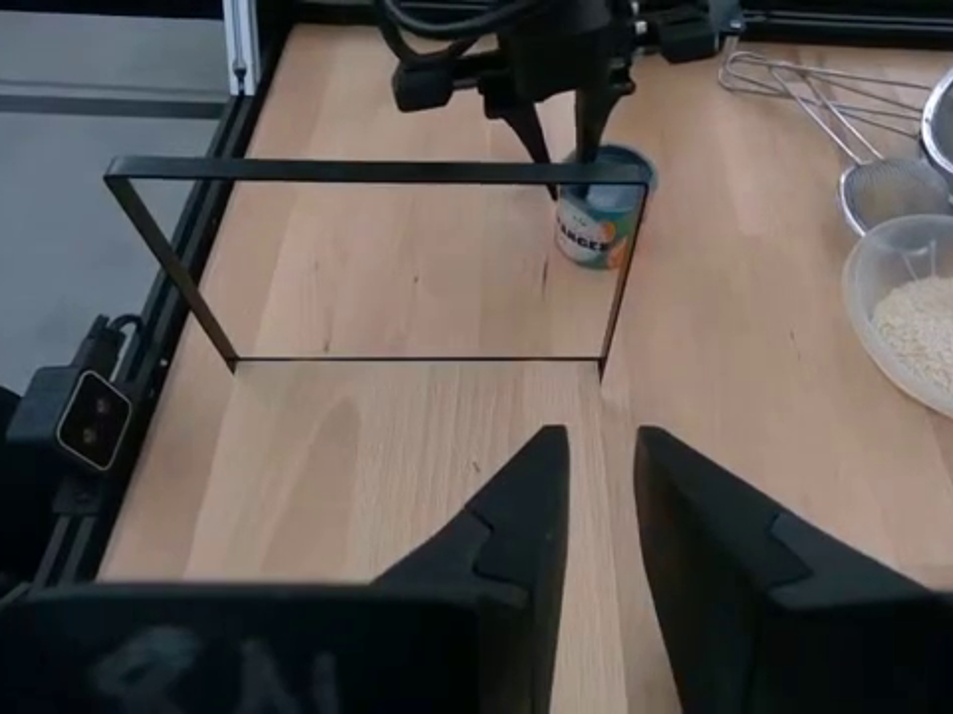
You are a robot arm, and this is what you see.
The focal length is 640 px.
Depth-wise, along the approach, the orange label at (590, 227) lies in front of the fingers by 32.8cm.
